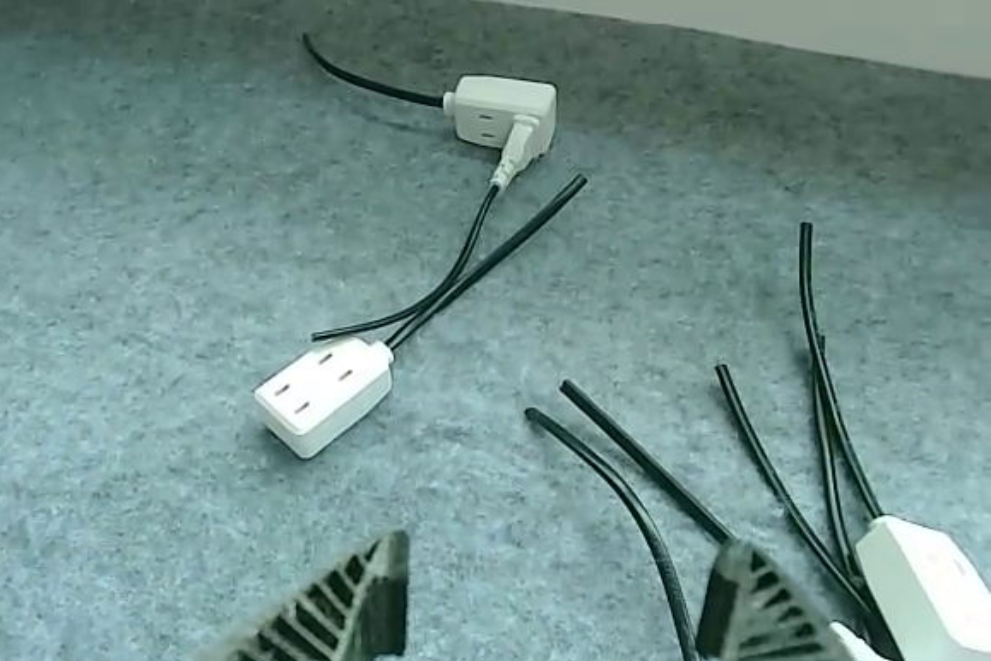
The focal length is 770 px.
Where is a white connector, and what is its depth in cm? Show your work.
Position in the image: (338, 381)
Edge pixels: (273, 431), (386, 346)
Size in the image = sqrt((386 - 273)^2 + (431 - 346)^2) = 141 px
True size: about 5.6 cm
Distance = focal length * true size / size in the image = 770 * 5.6 / 141 = 30.6 cm
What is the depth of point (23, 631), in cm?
27.5
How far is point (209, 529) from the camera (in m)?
0.29
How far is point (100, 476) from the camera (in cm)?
30.6
